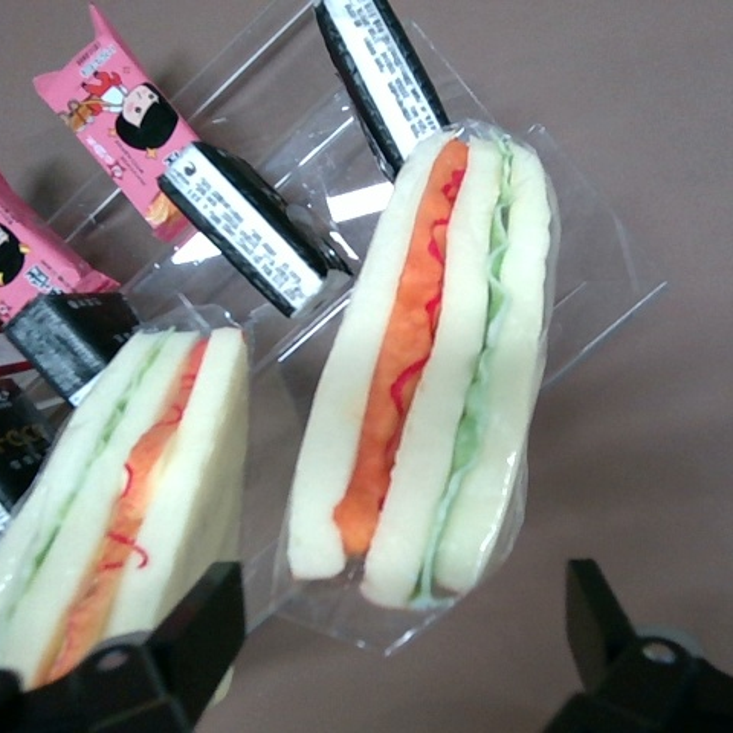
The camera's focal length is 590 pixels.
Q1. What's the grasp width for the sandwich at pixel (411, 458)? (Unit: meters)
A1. 0.054

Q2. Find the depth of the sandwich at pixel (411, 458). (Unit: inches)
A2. 5.2

